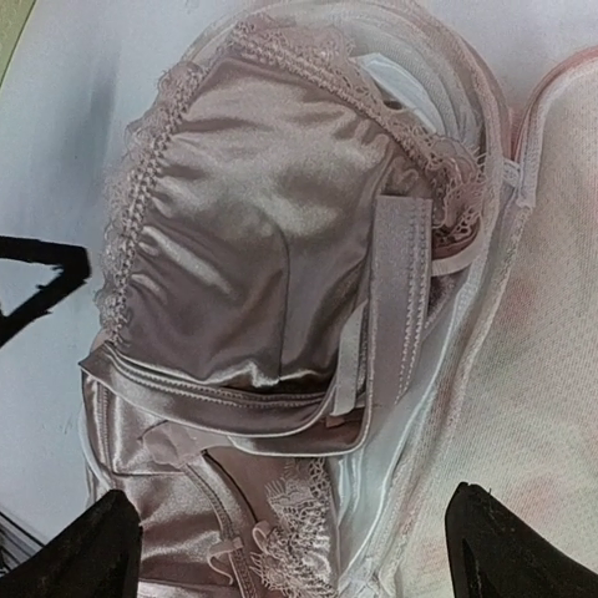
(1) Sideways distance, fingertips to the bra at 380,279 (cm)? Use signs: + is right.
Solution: 2.4
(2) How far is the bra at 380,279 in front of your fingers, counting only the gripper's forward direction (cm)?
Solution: 4.7
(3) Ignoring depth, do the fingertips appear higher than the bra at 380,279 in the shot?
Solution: no
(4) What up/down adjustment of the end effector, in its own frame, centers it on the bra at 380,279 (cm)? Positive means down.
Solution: -4.0
